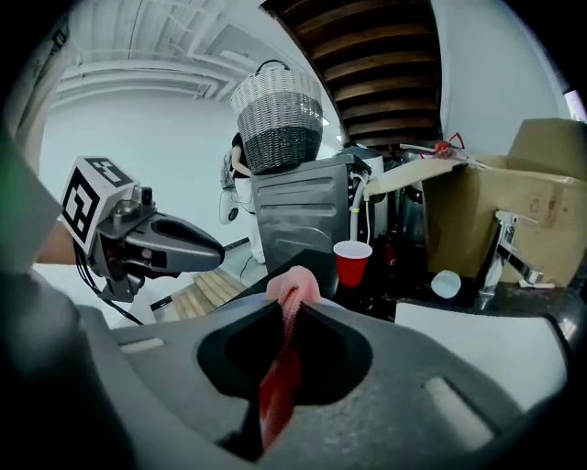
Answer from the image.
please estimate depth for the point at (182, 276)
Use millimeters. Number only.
1345

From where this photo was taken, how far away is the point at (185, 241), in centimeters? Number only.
12.7

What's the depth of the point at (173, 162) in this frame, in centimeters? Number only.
122.1

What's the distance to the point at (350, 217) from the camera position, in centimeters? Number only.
46.4

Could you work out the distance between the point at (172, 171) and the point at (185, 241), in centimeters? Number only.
181.9

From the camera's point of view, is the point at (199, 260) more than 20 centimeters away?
nope

